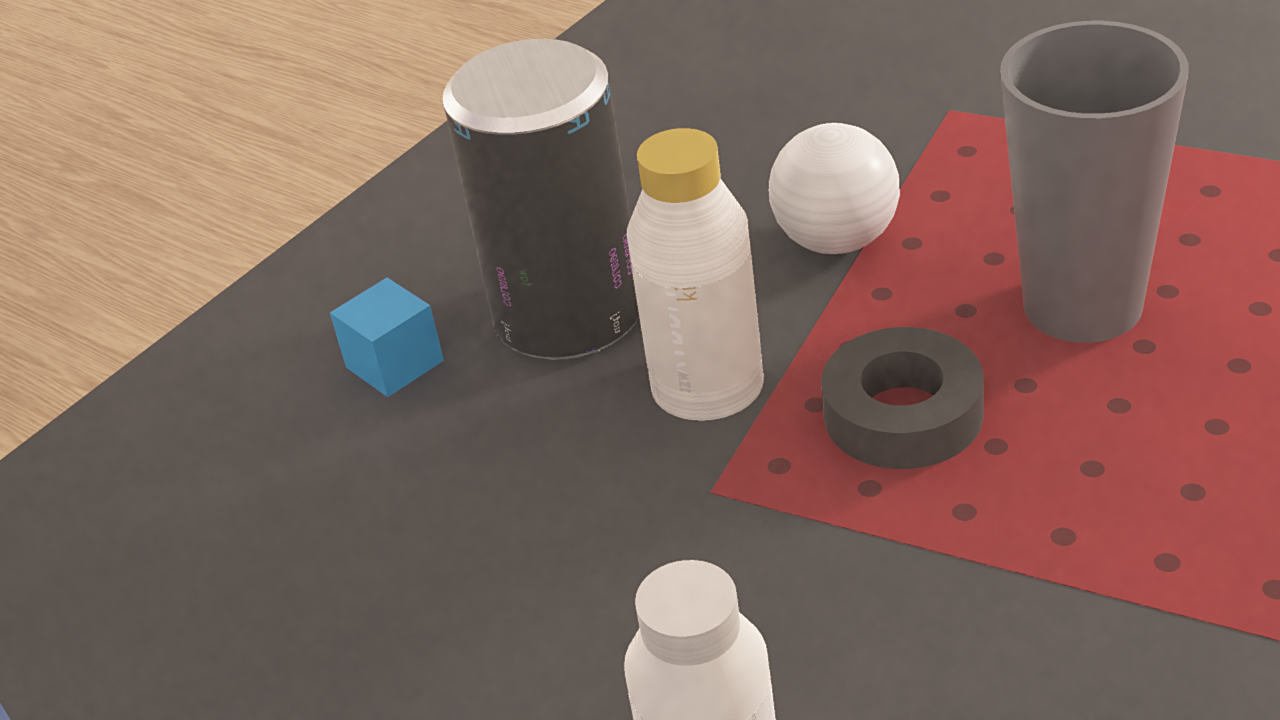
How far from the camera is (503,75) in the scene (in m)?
0.716

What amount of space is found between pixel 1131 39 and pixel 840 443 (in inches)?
7.57

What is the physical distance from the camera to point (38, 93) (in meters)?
2.559

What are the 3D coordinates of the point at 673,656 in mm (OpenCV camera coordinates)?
(10, 87, 530)

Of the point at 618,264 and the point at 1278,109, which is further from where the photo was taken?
the point at 1278,109

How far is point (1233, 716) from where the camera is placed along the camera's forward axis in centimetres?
59.0

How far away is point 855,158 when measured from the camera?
765 mm

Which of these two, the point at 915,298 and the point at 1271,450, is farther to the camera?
the point at 915,298

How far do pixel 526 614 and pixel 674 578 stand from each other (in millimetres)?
134

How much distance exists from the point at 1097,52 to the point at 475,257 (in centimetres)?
29.2

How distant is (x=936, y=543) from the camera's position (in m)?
0.663

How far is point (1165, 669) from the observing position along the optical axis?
608 millimetres

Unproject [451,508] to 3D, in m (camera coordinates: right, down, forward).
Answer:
(-0.074, 0.058, 0.709)

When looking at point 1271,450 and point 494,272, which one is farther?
point 494,272

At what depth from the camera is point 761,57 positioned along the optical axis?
936 mm

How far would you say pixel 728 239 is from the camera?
68.2 centimetres

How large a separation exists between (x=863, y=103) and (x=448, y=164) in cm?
20.7

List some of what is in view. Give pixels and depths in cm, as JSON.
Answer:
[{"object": "bottle", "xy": [694, 280], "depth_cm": 68.4}, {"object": "ball", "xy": [834, 188], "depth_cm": 76.2}]
